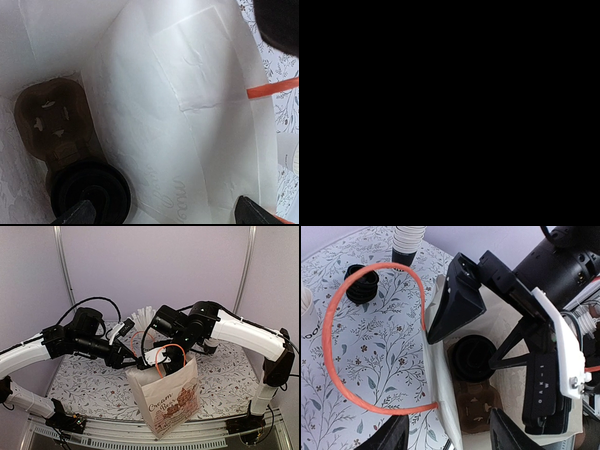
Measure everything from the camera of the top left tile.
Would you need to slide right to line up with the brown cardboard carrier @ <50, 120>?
nope
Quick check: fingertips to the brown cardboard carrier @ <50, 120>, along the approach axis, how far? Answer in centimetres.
approximately 12.6 cm
